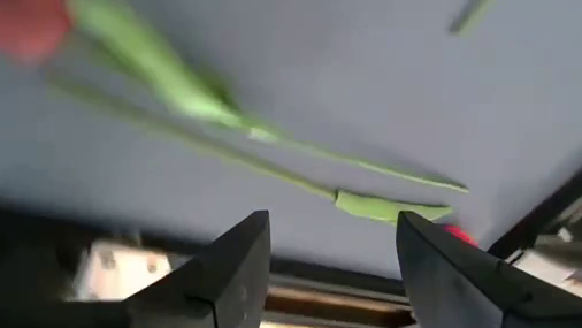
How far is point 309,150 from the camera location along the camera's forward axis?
26.2cm

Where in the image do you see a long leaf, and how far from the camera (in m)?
(157, 77), 0.208 m

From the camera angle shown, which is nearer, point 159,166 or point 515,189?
point 159,166

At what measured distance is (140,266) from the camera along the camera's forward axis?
311mm

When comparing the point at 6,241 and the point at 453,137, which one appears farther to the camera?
the point at 453,137

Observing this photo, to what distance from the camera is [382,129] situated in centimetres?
25.5

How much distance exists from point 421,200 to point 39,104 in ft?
0.925

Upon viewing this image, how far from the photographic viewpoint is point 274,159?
265 mm

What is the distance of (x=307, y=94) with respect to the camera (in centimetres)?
23.1

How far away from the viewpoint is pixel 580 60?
0.230m

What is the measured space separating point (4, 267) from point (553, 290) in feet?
0.805

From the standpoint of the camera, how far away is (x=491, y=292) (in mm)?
61

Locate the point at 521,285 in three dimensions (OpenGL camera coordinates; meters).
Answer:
(0.040, -0.021, -0.063)

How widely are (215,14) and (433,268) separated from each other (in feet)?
0.547

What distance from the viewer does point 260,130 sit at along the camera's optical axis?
0.810ft

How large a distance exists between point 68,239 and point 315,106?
18.9 cm

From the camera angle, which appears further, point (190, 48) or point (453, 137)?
point (453, 137)

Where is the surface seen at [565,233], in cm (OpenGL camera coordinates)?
(23.6, -5.9, -31.1)
